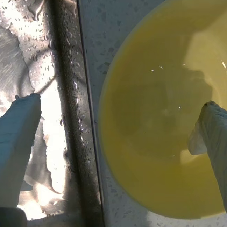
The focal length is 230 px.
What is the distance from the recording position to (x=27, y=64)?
353 millimetres

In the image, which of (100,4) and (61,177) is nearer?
(100,4)

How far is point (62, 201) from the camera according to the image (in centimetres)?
39.6

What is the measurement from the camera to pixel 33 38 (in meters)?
0.347

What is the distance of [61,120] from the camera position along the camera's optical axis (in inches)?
15.02

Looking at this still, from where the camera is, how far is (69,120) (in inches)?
15.01

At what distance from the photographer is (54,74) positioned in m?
0.364

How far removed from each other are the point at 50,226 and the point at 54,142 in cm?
15.3

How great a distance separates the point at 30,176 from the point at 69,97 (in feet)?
0.507

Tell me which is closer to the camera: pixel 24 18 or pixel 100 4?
pixel 100 4

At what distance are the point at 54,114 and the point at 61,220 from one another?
0.192 meters

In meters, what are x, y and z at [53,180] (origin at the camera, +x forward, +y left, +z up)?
(0.390, 0.105, -0.118)

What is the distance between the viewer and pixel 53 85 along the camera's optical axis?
0.367 meters

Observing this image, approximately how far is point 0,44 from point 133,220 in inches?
12.17

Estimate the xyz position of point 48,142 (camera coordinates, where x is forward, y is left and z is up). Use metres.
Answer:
(0.383, 0.111, -0.050)

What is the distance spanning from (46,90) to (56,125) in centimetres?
6.1

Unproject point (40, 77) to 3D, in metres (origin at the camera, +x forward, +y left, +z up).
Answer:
(0.361, 0.117, 0.058)

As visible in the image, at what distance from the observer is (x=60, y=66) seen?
36.2 cm

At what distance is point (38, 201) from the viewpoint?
0.389 meters

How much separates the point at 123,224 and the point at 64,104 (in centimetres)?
23.2
